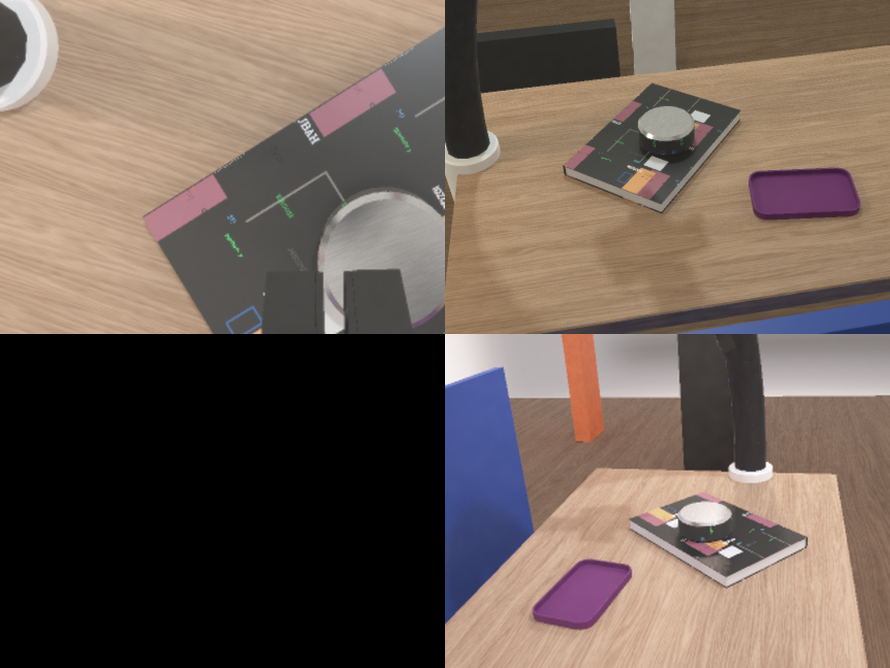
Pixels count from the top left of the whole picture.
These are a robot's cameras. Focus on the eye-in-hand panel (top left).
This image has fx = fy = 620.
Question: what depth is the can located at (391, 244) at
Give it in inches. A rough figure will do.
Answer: 14 inches

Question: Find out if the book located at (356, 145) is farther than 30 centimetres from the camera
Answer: yes

